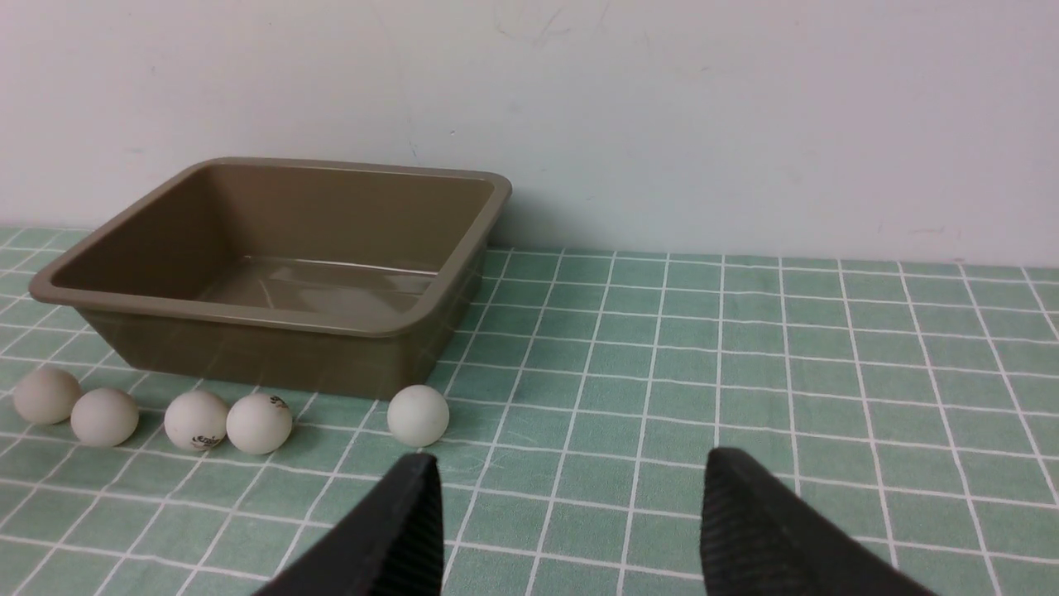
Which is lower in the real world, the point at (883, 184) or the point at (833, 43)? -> The point at (883, 184)
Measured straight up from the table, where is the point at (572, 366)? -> Approx. 0 millimetres
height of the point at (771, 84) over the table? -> Approx. 154 millimetres
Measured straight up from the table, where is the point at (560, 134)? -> Approx. 112 millimetres
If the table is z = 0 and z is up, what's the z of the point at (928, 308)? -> Approx. 0 millimetres
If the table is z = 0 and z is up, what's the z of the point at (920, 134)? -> Approx. 114 millimetres
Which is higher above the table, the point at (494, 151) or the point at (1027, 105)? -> The point at (1027, 105)
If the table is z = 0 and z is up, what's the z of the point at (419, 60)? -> Approx. 176 millimetres
